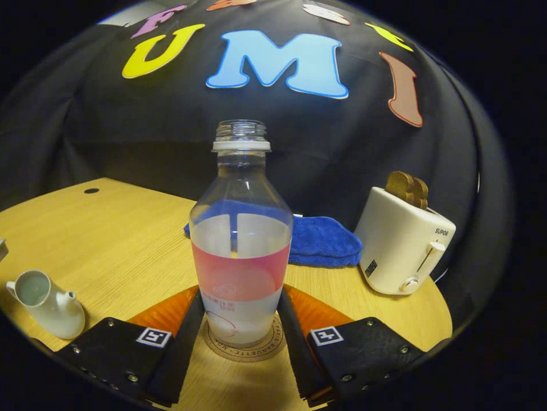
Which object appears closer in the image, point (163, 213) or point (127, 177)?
point (163, 213)

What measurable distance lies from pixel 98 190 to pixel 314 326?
2.202 feet

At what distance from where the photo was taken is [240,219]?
0.078 meters

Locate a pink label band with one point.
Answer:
[240,252]

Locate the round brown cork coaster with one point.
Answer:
(243, 346)

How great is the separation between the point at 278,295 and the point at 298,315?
0.021 meters

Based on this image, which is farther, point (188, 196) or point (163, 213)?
point (188, 196)

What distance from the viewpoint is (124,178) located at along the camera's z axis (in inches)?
18.19

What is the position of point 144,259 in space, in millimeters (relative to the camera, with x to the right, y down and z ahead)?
(-173, 85, 191)

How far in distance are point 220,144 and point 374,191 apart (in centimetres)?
31.0

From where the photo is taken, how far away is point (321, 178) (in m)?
0.378

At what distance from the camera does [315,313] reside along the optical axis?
0.295ft

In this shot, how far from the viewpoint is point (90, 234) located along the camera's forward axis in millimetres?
191

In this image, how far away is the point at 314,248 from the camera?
0.263m

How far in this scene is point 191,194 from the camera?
442 millimetres

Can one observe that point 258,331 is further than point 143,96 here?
No

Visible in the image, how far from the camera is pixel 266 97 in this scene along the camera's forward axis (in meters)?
0.326

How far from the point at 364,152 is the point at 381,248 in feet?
0.771

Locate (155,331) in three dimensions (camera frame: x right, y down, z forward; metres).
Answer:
(-0.052, 0.069, 0.052)
